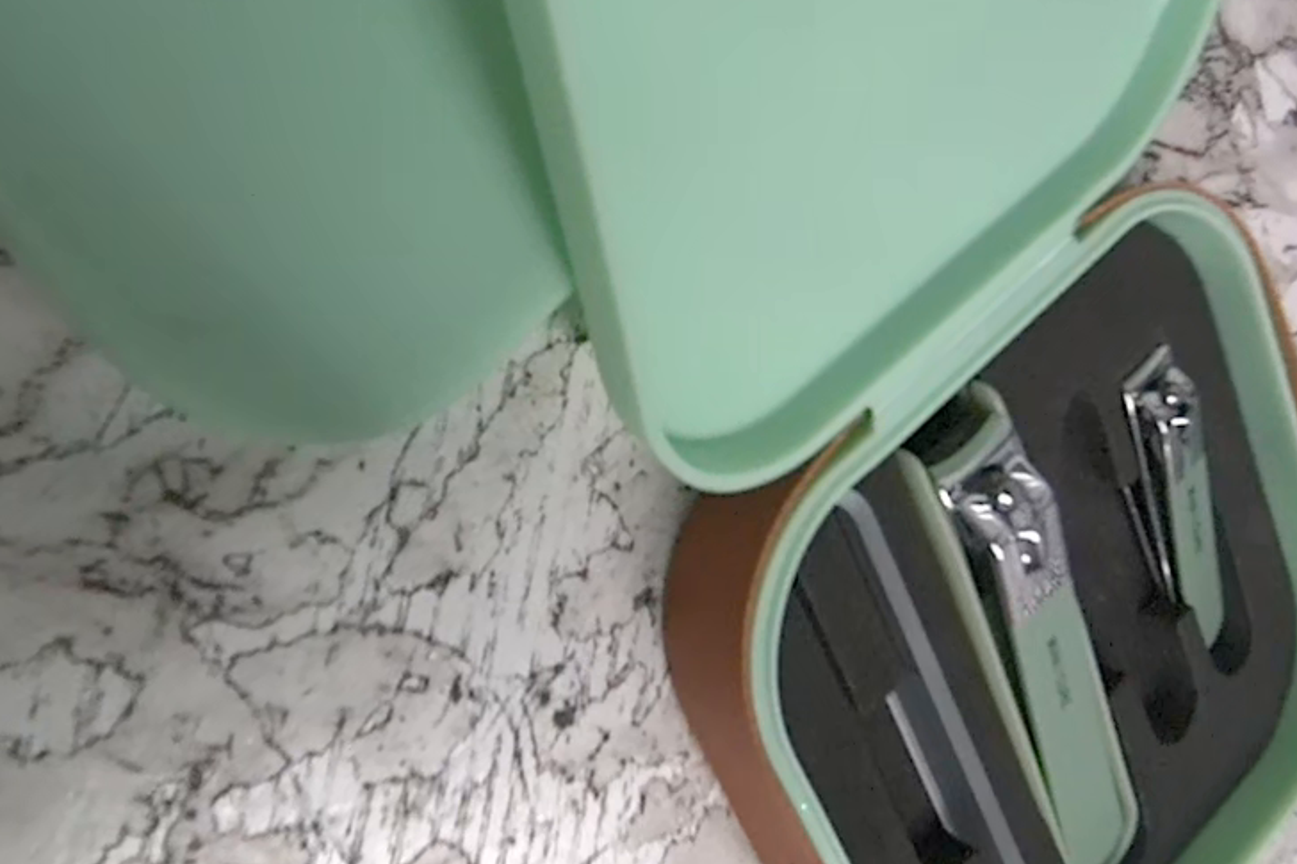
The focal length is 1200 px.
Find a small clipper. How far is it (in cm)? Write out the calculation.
Position in the image: (1176, 503)
Edge pixels: (1149, 355), (1190, 619)
Size in pixels = sqrt((1190 - 1149)^2 + (619 - 355)^2) = 267 px
Real size ≈ 4.2 cm
Depth = focal length * real size / size in pixels = 1200 * 4.2 / 267 = 18.9 cm
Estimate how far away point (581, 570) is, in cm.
15.1
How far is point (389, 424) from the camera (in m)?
0.109
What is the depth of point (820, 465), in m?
0.142
